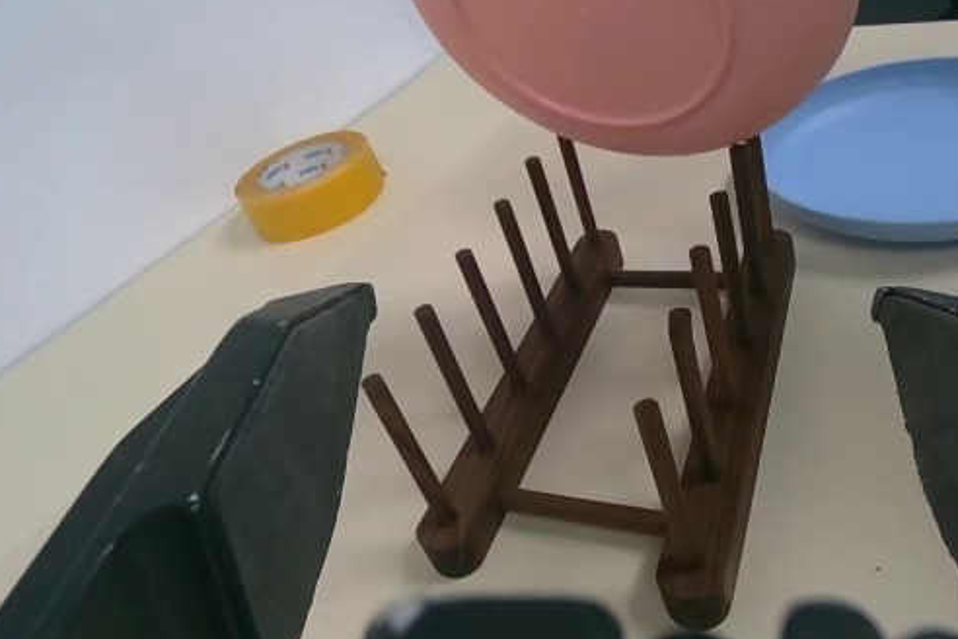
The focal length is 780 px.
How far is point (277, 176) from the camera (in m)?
0.594
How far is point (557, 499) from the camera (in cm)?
29.6
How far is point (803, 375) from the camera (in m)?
0.328
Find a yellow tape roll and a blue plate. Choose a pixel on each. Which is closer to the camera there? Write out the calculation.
Yellow tape roll: at (316, 184), depth ≈ 56.0 cm
Blue plate: at (957, 149), depth ≈ 43.1 cm
Depths: 43.1 < 56.0
Answer: blue plate
